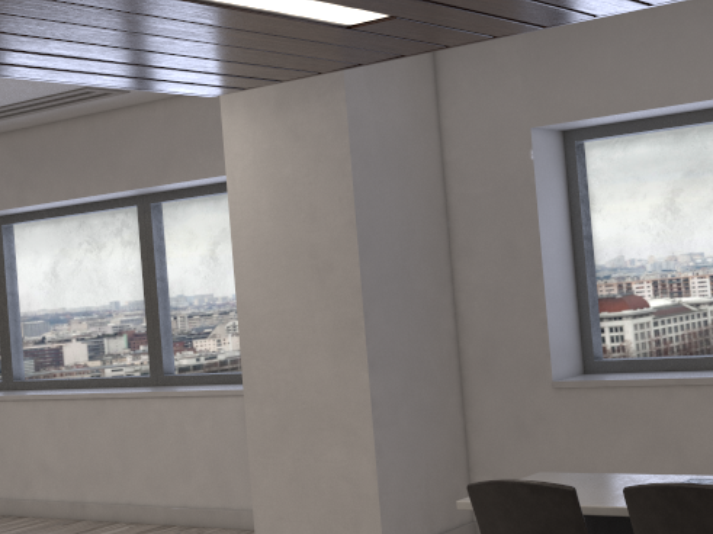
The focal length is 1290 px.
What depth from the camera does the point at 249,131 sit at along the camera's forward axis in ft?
23.9

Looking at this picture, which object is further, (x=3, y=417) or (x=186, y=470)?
(x=3, y=417)

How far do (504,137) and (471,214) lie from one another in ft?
1.61

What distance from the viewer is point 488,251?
736cm

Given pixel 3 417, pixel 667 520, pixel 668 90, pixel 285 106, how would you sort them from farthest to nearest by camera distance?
pixel 3 417 > pixel 285 106 > pixel 668 90 > pixel 667 520

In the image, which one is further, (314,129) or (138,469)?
(138,469)

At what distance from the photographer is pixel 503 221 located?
7.29 m

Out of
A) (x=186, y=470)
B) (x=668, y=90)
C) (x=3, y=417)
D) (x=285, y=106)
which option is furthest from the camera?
(x=3, y=417)

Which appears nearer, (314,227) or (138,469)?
(314,227)

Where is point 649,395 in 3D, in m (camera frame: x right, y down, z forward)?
(1.56, 0.68, 6.77)

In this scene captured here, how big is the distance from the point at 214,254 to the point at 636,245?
330cm

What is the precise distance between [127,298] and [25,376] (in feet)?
4.54

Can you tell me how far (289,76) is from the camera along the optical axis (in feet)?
18.1

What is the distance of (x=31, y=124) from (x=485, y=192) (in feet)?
12.9

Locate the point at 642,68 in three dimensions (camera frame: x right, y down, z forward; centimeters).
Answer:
(151, -105, 672)

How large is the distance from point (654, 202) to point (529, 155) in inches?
29.7

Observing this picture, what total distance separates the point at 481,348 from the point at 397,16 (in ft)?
10.8

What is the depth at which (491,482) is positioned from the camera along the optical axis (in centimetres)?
387

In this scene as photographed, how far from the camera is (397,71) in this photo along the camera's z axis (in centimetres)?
723

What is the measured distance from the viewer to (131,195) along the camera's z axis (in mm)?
9586

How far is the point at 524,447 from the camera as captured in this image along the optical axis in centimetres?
726

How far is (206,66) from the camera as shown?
5.12 meters

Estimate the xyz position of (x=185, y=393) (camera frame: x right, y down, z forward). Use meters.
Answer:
(-1.16, 0.87, 8.89)
